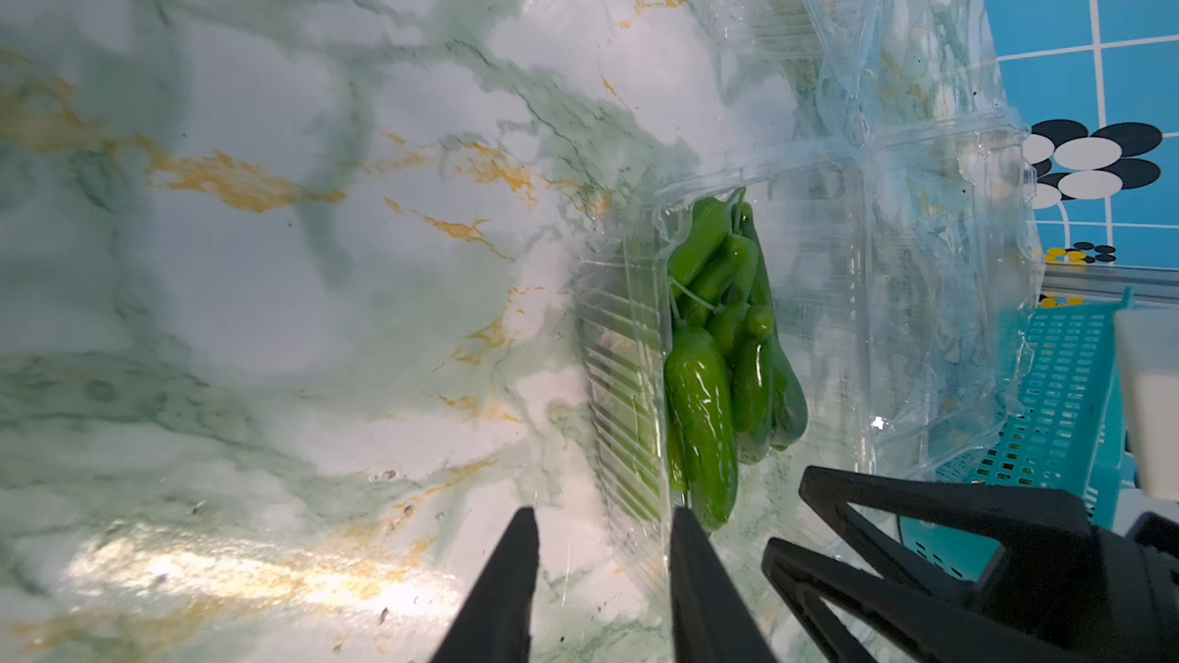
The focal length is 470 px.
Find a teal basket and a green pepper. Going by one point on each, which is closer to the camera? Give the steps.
Teal basket: pixel (1060, 443), depth ≈ 36.3 cm
Green pepper: pixel (695, 367), depth ≈ 17.0 cm
Depths: 17.0 < 36.3
Answer: green pepper
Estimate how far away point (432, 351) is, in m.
0.149
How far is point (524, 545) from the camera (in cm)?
8.3
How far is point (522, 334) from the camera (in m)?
0.168
